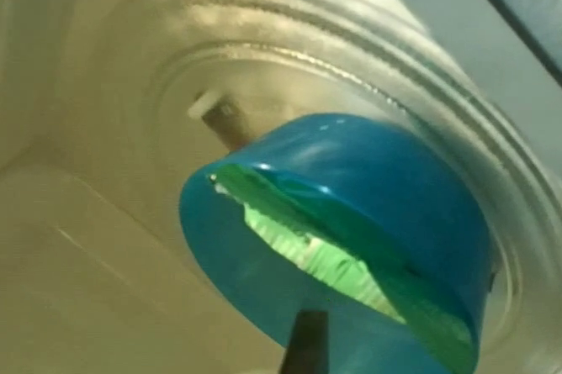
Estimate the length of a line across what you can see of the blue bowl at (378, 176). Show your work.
Actual size ≈ 9.6 cm
Opposite edges: (214, 162), (482, 317)
Size in the image = √((482 − 214)² + (317 − 162)²) = 310 px
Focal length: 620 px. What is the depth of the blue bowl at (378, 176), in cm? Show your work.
Distance from the camera = focal length × actual size ÷ size in the image = 620 × 9.6 ÷ 310 = 19.2 cm
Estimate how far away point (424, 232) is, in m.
0.18
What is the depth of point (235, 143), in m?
0.28
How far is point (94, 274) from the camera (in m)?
0.37
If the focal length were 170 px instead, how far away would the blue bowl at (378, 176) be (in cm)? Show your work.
Distance from the camera = focal length × actual size ÷ size in the image = 170 × 9.6 ÷ 310 = 5.3 cm
